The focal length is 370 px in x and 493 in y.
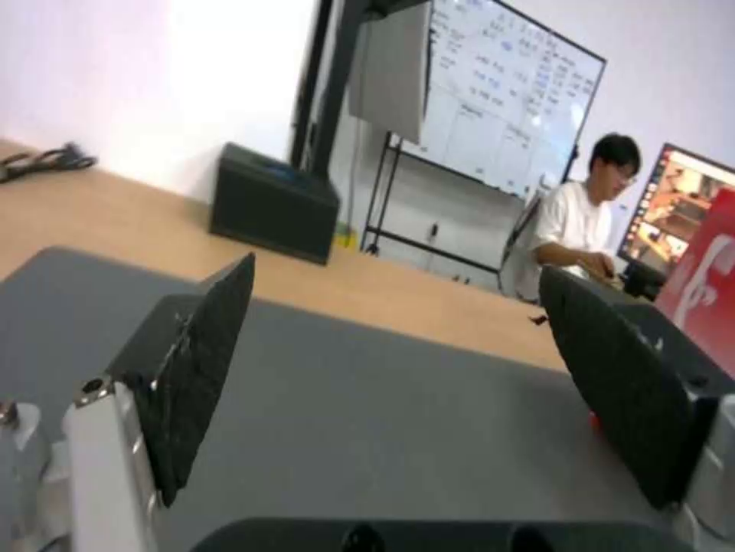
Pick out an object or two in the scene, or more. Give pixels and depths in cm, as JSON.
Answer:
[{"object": "bag", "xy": [709, 269], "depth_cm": 39.2}]

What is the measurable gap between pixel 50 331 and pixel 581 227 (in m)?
2.40

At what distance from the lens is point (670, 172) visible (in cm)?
140.2

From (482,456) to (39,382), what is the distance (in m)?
0.42

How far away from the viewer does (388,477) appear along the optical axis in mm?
346

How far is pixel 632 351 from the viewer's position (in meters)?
0.09

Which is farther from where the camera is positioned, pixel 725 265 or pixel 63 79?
pixel 63 79

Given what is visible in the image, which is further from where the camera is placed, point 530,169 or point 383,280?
point 530,169

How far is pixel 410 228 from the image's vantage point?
3334 mm

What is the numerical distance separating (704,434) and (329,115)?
2.725 ft

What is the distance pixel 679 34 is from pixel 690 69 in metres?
0.27

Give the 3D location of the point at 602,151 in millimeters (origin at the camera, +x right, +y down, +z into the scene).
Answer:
(1328, -537, 2076)

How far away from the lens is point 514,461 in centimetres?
42.7

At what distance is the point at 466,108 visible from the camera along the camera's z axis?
290.5 cm

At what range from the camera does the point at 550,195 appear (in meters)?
2.19

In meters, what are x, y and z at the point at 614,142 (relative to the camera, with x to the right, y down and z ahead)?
(1.366, -0.565, 2.034)

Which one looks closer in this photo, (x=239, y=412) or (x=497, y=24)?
(x=239, y=412)

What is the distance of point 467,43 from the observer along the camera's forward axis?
2732 millimetres
